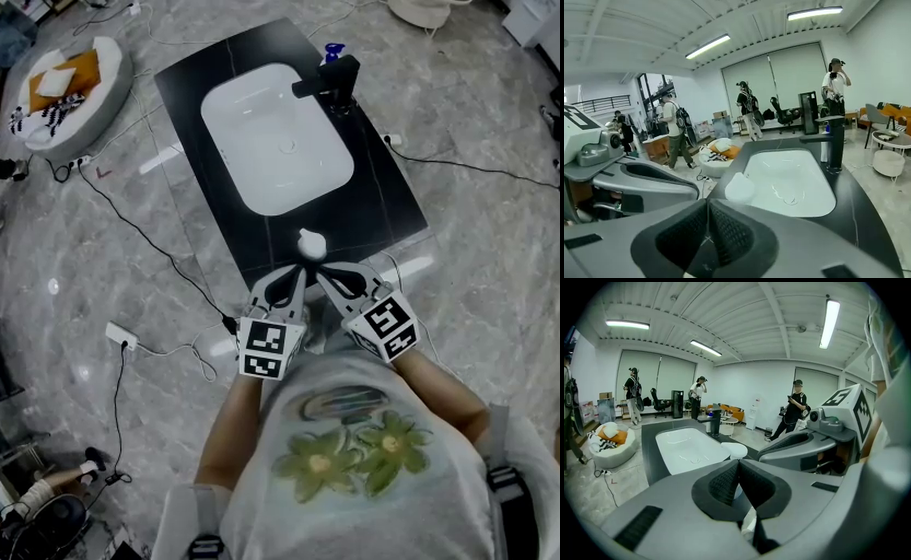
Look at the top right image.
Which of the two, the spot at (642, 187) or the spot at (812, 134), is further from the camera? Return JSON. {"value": "spot at (812, 134)"}
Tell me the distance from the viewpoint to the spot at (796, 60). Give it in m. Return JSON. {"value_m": 3.61}
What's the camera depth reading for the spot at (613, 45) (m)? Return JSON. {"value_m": 1.23}
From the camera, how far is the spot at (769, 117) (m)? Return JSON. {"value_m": 4.35}
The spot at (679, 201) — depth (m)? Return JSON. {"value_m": 0.09}
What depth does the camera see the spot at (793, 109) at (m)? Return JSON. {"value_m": 3.79}
